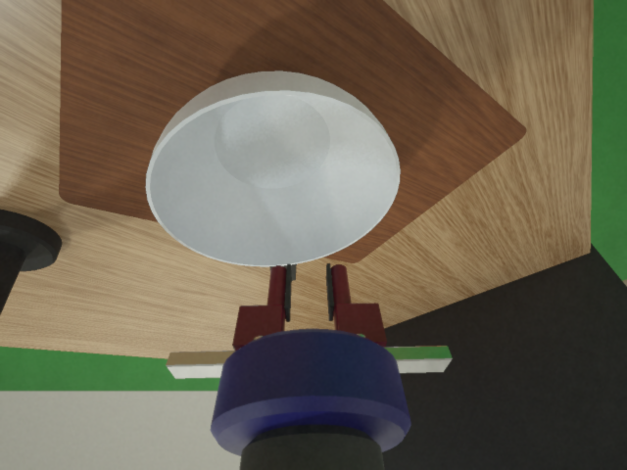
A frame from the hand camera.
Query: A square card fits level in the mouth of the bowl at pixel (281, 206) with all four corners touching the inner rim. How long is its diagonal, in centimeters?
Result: 17.9
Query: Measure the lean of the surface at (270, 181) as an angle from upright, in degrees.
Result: 90
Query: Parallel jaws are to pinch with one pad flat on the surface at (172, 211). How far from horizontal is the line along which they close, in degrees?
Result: 11
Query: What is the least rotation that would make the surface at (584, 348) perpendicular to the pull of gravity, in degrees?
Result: 90
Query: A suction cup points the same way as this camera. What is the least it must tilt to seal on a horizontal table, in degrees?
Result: 56
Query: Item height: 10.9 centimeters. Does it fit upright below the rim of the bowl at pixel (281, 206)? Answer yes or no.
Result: No
